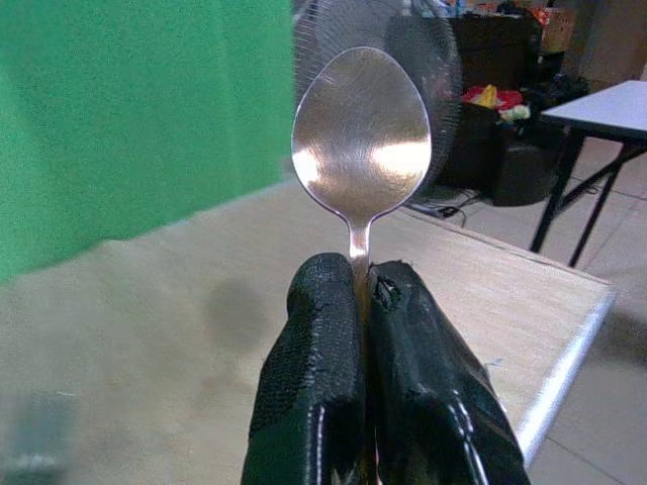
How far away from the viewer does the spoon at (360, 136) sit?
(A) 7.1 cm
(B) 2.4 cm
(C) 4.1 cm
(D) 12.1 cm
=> D
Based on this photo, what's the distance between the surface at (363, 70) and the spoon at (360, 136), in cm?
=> 2.3 cm
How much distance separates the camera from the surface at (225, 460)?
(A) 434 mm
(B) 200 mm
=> B
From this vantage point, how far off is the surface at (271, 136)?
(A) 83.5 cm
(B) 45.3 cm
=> B
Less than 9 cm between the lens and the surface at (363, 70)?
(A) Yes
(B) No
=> B
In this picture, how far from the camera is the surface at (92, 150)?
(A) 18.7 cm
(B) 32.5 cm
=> B
